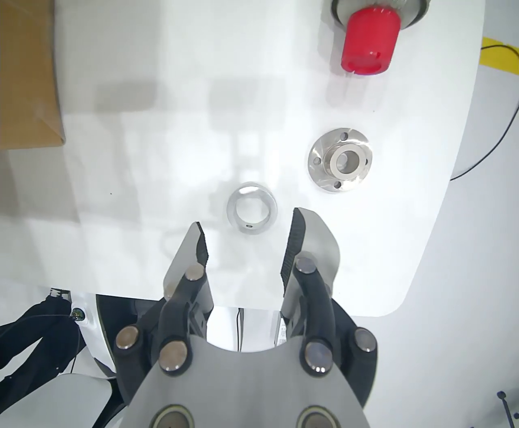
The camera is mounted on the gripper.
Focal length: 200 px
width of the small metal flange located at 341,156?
5.9 cm
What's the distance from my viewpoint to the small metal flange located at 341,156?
17.4 cm
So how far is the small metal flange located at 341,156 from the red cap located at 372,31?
8.9 cm
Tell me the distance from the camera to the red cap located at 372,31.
11.2 cm
